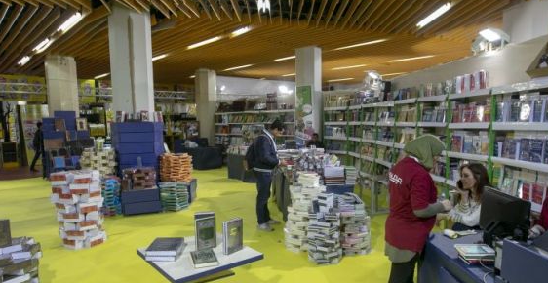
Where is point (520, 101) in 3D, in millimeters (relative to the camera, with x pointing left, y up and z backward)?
(-2778, 449, -4262)

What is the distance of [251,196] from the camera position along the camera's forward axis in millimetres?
8891

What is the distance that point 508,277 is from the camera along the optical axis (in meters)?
2.03

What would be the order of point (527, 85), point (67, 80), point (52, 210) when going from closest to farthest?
1. point (527, 85)
2. point (52, 210)
3. point (67, 80)

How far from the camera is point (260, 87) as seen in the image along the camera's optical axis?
22214 mm

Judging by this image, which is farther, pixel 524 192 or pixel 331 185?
pixel 331 185

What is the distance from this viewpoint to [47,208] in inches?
318

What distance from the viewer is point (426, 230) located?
2.91 meters

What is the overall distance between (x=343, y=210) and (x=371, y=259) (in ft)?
2.36

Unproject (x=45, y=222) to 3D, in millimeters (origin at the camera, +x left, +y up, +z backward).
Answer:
(4235, -1517, -6886)

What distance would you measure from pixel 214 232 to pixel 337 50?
10.5 meters

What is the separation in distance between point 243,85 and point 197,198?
13.9 metres

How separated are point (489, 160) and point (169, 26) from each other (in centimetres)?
766

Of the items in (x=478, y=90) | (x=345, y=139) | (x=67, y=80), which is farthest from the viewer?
(x=67, y=80)

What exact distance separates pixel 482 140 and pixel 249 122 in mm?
10299

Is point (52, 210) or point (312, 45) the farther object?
point (312, 45)

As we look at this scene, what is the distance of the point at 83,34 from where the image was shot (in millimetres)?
10616

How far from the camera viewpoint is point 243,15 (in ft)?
28.3

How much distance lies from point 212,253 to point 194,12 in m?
6.43

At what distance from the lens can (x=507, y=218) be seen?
252 cm

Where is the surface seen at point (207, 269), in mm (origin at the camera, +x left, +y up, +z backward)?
(497, -958, -2746)

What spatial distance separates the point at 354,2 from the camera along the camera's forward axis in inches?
313
